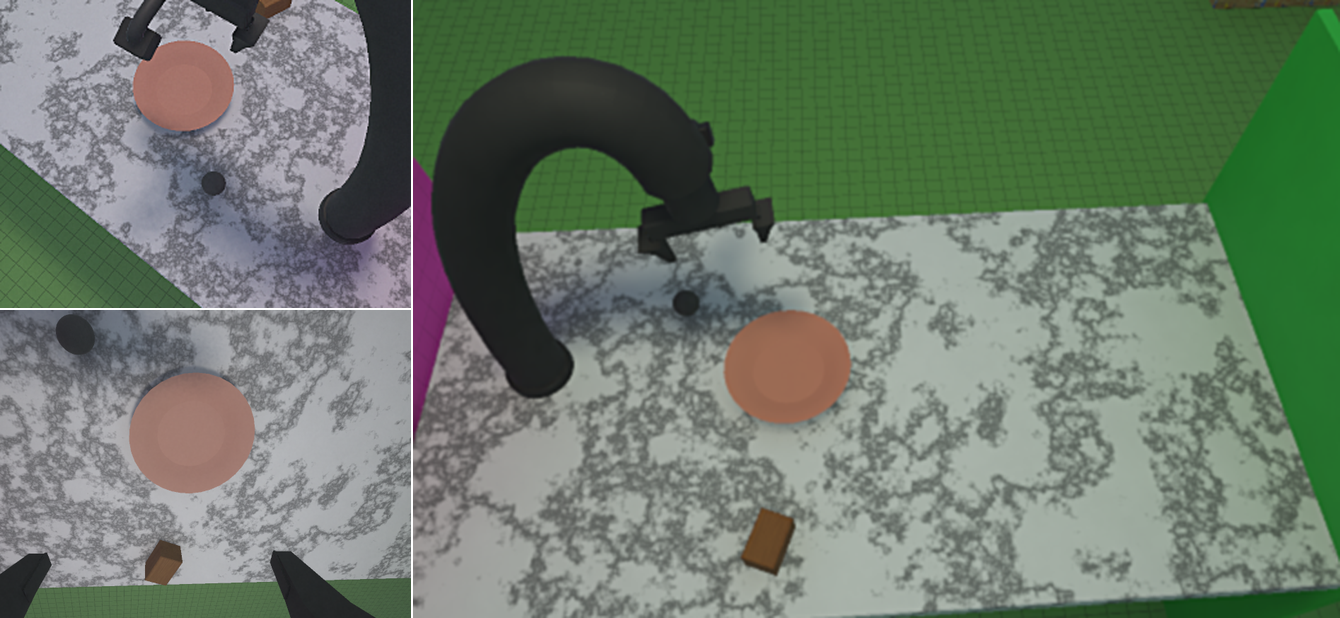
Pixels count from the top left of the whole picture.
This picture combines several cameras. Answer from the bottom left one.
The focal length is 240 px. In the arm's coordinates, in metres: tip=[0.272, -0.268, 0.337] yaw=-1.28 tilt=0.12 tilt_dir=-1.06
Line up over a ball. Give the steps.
Ball: pixel (74, 334)
Spot straight below the gripper: (154, 413)
Gap right in the image ≈ -0.077 m
Gap up in the image ≈ 0.093 m
Image right, in the arm's axes = (cos(yaw), sin(yaw)) = (cos(-1.28), sin(-1.28)) = (0.287, -0.958)
Image up, in the arm's axes = (-sin(yaw), cos(yaw)) = (0.958, 0.287)
Move = gap right × image right + gap up × image up = -0.077 × (0.287, -0.958) + 0.093 × (0.958, 0.287) = (0.067, 0.100) m
Goal = tip + move = (0.272, -0.268) + (0.067, 0.100) = (0.339, -0.168) m
Length of the move = √(0.067² + 0.100²) = 0.120 m
Already lined up (within 0.02 m)? 0.120 ≥ 0.02, so no
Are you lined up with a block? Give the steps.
Block: pixel (163, 563)
Spot straight below the gripper: (154, 413)
Gap right in the image ≈ 0.000 m
Gap up in the image ≈ -0.254 m
Image right, in the arm's axes = (cos(yaw), sin(yaw)) = (cos(-1.28), sin(-1.28)) = (0.287, -0.958)
Image up, in the arm's axes = (-sin(yaw), cos(yaw)) = (0.958, 0.287)
Move = gap right × image right + gap up × image up = 0.000 × (0.287, -0.958) + (-0.254) × (0.958, 0.287) = (-0.243, -0.073) m
Goal = tip + move = (0.272, -0.268) + (-0.243, -0.073) = (0.029, -0.341) m
Length of the move = √((-0.243)² + (-0.073)²) = 0.254 m
Lined up (within 0.02 m)? 0.254 ≥ 0.02, so no
